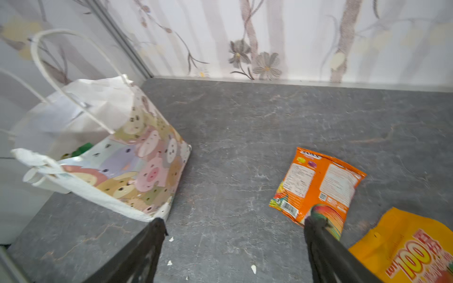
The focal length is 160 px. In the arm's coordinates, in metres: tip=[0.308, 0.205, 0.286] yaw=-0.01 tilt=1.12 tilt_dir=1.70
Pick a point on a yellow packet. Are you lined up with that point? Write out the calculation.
Yellow packet: at (404, 251)
Where the gripper would land if lowered straight down: (270, 251)
Error right in the image ≈ 0.193 m
Error up in the image ≈ -0.006 m
Image right, in the arm's axes = (cos(yaw), sin(yaw)) = (cos(-0.01), sin(-0.01)) = (1.000, -0.010)
Image up, in the arm's axes = (-sin(yaw), cos(yaw)) = (0.010, 1.000)
Move = error right × image right + error up × image up = 0.193 × (1.000, -0.010) + (-0.006) × (0.010, 1.000) = (0.193, -0.008) m
Goal = tip + move = (0.308, 0.205) + (0.193, -0.008) = (0.501, 0.197) m
Distance to move = √(0.193² + (-0.008)²) = 0.193 m
Lined up (within 0.02 m)? 0.193 ≥ 0.02, so no
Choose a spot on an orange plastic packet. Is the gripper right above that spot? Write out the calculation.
Orange plastic packet: at (316, 188)
Where the gripper would land if lowered straight down: (270, 251)
Error right in the image ≈ 0.108 m
Error up in the image ≈ 0.095 m
Image right, in the arm's axes = (cos(yaw), sin(yaw)) = (cos(-0.01), sin(-0.01)) = (1.000, -0.010)
Image up, in the arm's axes = (-sin(yaw), cos(yaw)) = (0.010, 1.000)
Move = error right × image right + error up × image up = 0.108 × (1.000, -0.010) + 0.095 × (0.010, 1.000) = (0.109, 0.094) m
Goal = tip + move = (0.308, 0.205) + (0.109, 0.094) = (0.417, 0.299) m
Distance to move = √(0.109² + 0.094²) = 0.144 m
Lined up (within 0.02 m)? 0.144 ≥ 0.02, so no
